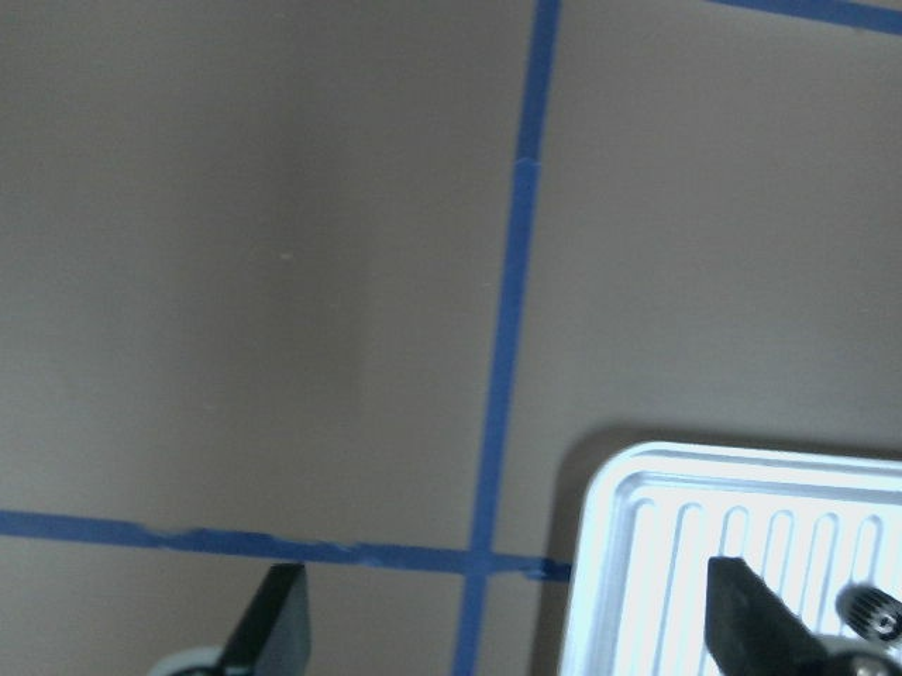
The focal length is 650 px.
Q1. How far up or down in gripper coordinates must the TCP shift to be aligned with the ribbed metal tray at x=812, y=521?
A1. 31 mm down

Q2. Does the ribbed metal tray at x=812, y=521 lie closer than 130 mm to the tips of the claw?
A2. no

